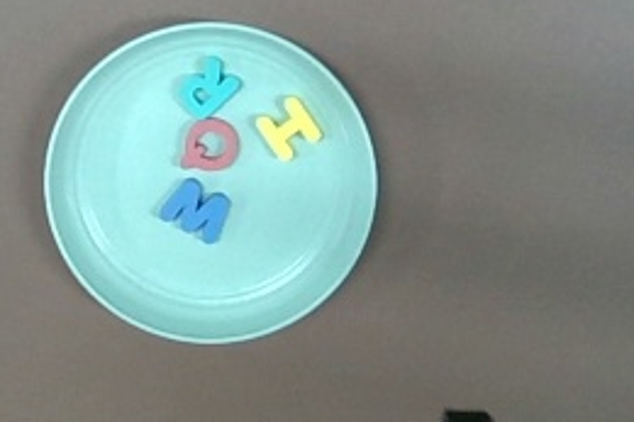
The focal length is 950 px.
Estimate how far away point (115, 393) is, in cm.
61.9
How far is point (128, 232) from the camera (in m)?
0.594
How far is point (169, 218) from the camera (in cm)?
58.7
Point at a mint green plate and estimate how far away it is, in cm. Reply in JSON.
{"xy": [288, 242], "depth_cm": 59.5}
